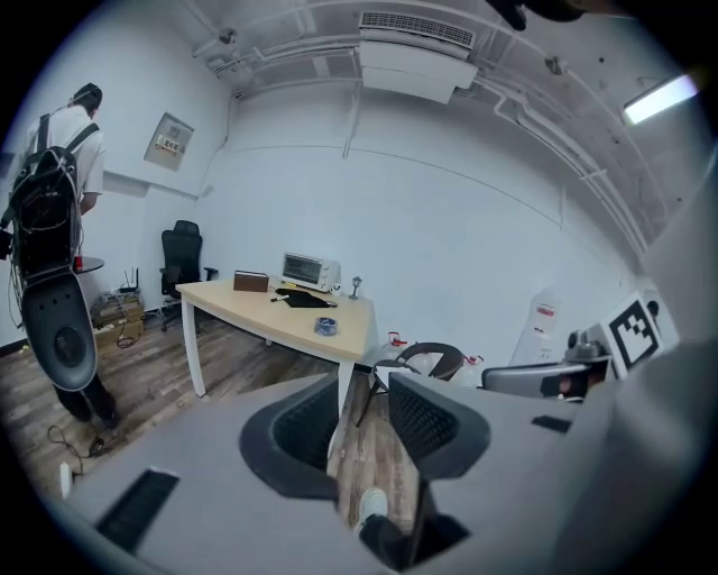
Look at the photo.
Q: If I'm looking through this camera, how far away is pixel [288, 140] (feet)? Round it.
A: 5 feet or so.
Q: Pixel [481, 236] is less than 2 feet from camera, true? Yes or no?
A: No.
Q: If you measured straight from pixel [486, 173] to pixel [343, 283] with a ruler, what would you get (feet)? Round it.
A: Looks like 6 feet.
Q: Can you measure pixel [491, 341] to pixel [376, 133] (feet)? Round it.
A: Around 8 feet, point to point.
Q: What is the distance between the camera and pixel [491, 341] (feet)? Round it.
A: Maybe 5 feet.
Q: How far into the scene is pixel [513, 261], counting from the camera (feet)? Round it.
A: That's 4 feet.
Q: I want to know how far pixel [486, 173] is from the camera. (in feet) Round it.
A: It's about 4 feet away.
